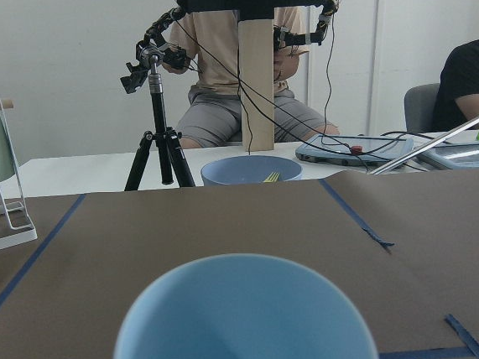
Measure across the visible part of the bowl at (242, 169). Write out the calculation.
Real span: about 19.6 cm
Opposite edges: (200, 172), (300, 166)
Span in the image = sqrt((300 - 200)^2 + (172 - 166)^2) = 100 px
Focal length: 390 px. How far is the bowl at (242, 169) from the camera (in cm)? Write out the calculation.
Distance from the camera = focal length * real span / span in the image = 390 * 19.6 / 100 = 76.4 cm
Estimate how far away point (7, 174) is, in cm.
52.1
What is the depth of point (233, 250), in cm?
44.8
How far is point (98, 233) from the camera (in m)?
0.51
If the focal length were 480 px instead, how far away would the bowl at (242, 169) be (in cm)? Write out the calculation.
Distance from the camera = focal length * real span / span in the image = 480 * 19.6 / 100 = 94.1 cm
